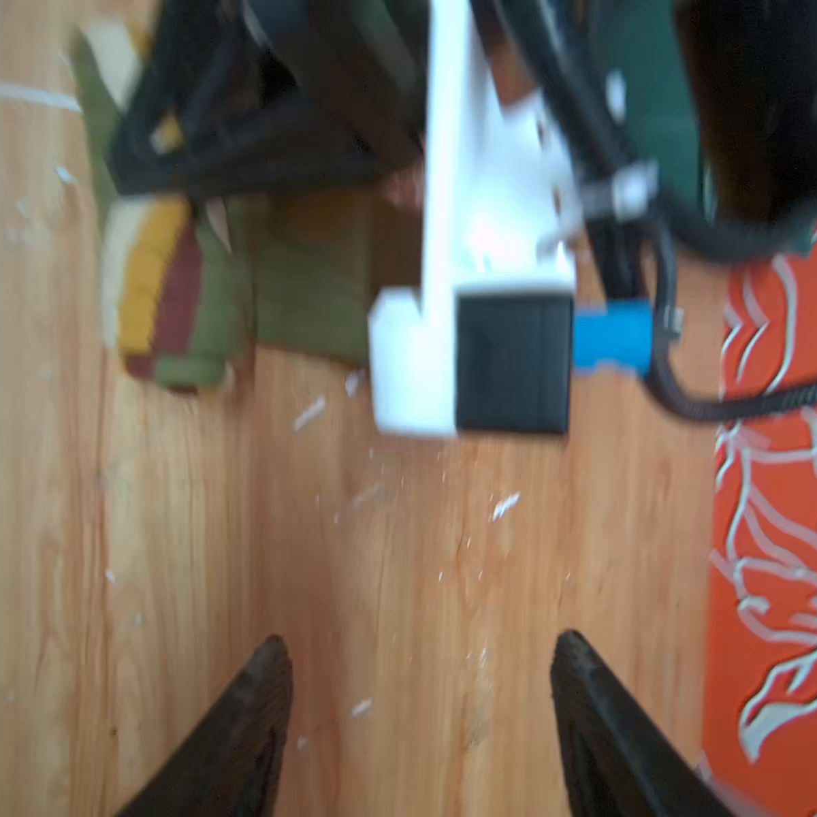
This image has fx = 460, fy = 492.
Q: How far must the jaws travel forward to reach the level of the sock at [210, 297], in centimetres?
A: About 8.1 cm.
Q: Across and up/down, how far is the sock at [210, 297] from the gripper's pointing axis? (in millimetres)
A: The gripper should go 65 mm to the left and 48 mm up.
